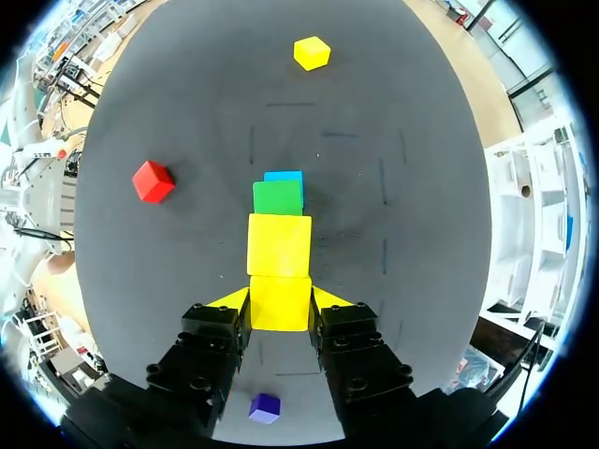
Input: I'm about to grab the yellow cube at x=277, y=238. How wide is it? A rough figure will do.
Output: 3 centimetres.
Input: Which is nearer to us in this shot, the red cube at x=153, y=181 or the yellow cube at x=277, y=238?
Output: The yellow cube.
Input: How far away from the viewer does the green cube at x=275, y=196 sit? A rough figure will do.
Output: 12 centimetres.
